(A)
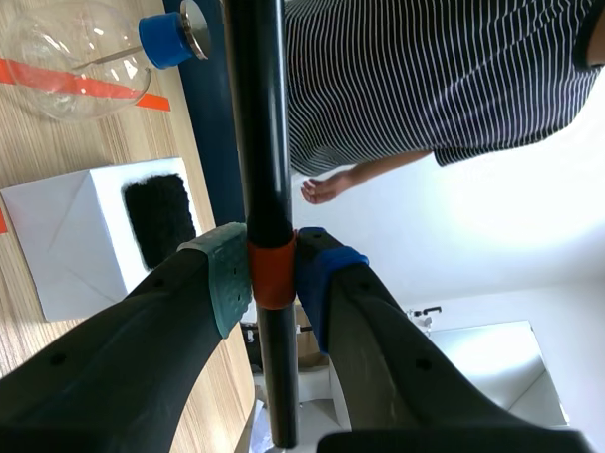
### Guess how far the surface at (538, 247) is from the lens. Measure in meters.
2.13

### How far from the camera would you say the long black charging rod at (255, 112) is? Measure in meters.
0.09

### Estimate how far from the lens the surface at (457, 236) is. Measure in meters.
2.05

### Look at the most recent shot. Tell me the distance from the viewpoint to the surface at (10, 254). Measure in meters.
0.29

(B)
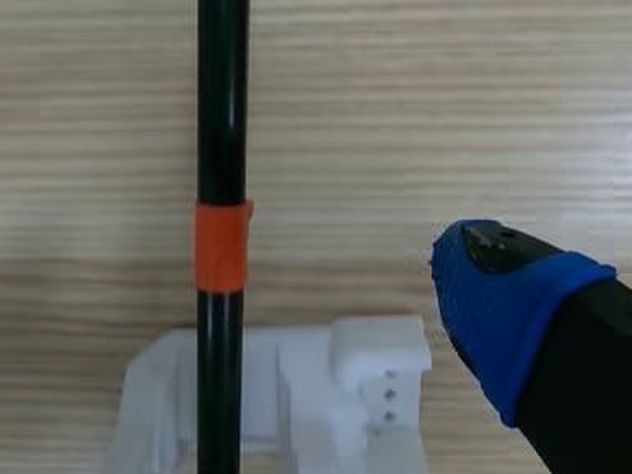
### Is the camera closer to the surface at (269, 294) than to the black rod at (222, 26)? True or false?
False.

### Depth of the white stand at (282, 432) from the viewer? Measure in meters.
0.18

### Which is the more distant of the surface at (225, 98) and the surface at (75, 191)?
surface at (75, 191)

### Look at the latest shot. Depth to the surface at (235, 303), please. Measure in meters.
0.15

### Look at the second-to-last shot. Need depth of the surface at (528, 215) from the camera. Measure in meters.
1.94

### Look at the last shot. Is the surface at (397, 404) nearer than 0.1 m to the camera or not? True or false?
False.

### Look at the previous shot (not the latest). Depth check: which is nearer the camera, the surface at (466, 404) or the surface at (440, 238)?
surface at (466, 404)

